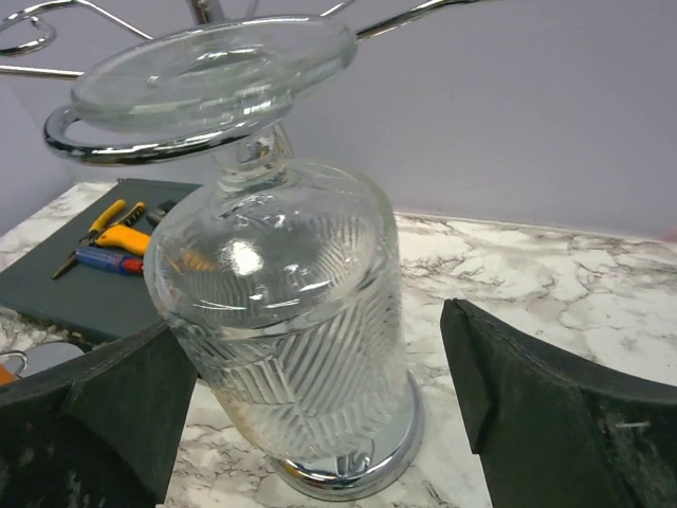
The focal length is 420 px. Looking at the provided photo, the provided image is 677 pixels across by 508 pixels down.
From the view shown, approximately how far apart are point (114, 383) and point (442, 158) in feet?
1.65

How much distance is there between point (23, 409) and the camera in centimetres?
6.6

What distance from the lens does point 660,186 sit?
0.46 meters

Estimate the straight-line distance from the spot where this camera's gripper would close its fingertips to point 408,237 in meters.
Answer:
0.42

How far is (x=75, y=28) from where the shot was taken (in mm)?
628

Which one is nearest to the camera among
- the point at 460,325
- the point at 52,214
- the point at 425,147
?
the point at 460,325

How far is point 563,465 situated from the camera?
0.238 ft

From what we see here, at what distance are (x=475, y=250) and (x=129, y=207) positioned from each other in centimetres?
52.0

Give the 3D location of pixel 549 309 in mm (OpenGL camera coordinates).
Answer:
(220, -56, -436)

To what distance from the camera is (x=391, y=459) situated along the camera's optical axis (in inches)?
13.13

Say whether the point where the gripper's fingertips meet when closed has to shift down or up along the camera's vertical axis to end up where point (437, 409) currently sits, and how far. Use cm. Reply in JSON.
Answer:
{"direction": "down", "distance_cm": 11.8}

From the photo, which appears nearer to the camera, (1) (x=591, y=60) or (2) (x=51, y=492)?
(2) (x=51, y=492)

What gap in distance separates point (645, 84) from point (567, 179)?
12.1 centimetres

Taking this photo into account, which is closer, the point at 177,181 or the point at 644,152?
the point at 644,152

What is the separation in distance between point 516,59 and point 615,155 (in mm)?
153

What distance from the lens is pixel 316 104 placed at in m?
0.56

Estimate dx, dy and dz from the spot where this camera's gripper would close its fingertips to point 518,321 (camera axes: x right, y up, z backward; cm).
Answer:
(19.1, -4.7, -28.2)

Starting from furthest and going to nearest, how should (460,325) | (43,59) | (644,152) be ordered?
(43,59) > (644,152) > (460,325)

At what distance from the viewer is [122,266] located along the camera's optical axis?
514 millimetres

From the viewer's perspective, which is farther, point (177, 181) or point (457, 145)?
point (177, 181)

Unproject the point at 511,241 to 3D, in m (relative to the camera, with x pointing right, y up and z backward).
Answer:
(0.215, 0.019, -0.523)

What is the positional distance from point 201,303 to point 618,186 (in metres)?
0.51

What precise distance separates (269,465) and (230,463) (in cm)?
3.7

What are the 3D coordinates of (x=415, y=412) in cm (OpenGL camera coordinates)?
(6.4, -13.4, -35.8)

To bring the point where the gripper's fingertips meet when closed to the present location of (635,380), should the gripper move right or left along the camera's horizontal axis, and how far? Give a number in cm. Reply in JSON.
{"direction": "right", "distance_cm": 6.0}

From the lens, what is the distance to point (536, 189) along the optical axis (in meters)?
0.51

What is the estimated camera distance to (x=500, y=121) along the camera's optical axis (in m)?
0.48
